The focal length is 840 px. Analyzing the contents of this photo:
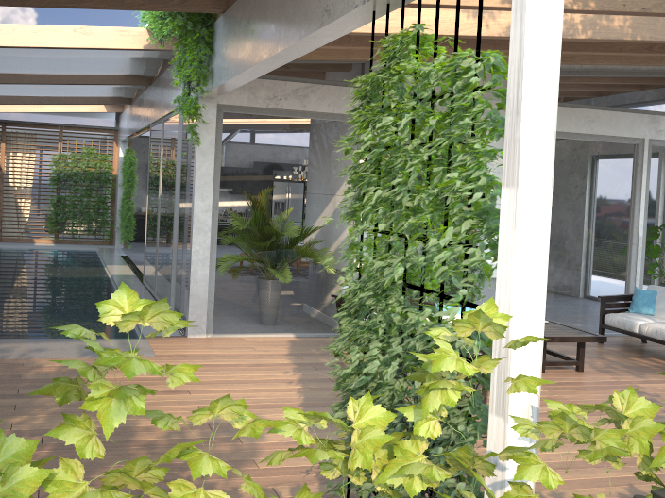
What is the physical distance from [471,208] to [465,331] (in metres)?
1.10

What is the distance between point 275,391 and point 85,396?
5.19m

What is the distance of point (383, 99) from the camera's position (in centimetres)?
416

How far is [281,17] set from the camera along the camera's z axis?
19.2ft

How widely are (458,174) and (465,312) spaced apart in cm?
99

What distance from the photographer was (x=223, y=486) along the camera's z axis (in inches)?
193

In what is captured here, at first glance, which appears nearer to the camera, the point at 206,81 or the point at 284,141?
the point at 206,81

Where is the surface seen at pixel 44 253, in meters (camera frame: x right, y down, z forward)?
(-6.76, 0.10, 19.59)

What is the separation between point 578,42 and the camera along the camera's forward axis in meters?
9.16

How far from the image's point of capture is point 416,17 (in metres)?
7.62

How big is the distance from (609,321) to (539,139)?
26.7 feet

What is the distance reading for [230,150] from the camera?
9.50 meters

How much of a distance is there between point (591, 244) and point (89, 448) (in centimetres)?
1003

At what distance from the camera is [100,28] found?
1011 cm

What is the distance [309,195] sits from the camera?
984 centimetres

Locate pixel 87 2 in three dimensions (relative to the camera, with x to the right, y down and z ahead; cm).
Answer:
(-225, -227, 756)

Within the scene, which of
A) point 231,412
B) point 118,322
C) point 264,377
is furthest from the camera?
point 264,377

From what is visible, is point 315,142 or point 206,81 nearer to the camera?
point 206,81

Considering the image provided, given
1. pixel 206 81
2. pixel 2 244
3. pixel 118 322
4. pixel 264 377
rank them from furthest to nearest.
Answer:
pixel 2 244 → pixel 206 81 → pixel 264 377 → pixel 118 322

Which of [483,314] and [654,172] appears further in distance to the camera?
[654,172]

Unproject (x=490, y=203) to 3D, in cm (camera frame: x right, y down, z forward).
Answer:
(58, -17, 308)

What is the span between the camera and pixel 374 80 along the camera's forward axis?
427cm

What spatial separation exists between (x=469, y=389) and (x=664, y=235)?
1012cm
